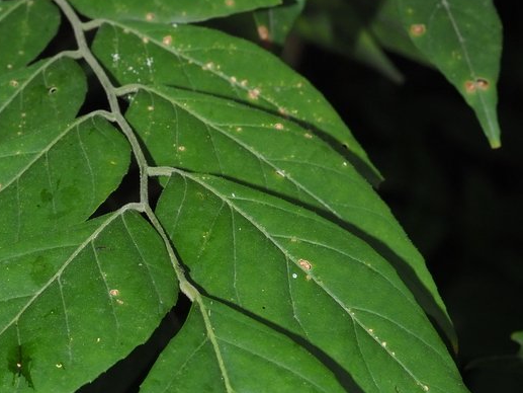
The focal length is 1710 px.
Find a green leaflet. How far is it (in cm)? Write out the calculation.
Position in the image: (278, 168)
Edge pixels: (138, 94), (450, 324)
Apparent size = √((450 - 138)² + (324 - 94)²) = 388 px
Physical size ≈ 8.5 cm
Distance = focal length × physical size / apparent size = 1710 × 8.5 / 388 = 37.5 cm
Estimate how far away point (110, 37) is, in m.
0.42
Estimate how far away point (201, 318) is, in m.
0.34
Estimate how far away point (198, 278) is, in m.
0.35
